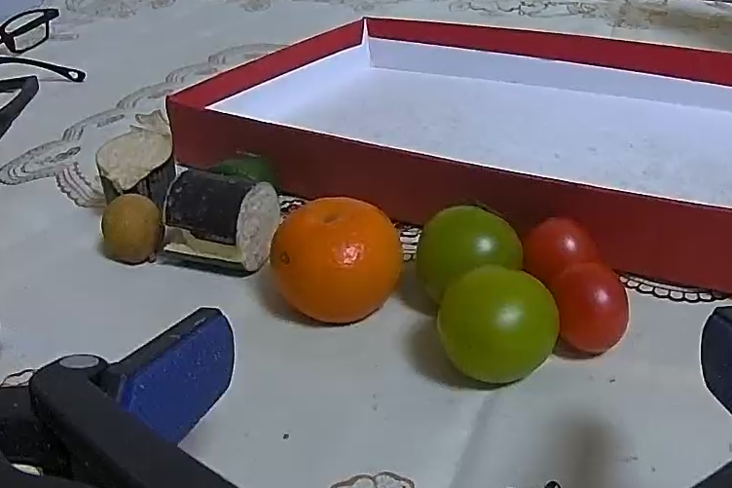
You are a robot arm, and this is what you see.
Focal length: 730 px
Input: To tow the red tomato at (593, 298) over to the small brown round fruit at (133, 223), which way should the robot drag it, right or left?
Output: left
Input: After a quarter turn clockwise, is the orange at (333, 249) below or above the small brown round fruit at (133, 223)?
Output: below
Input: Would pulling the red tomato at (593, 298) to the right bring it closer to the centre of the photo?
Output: no
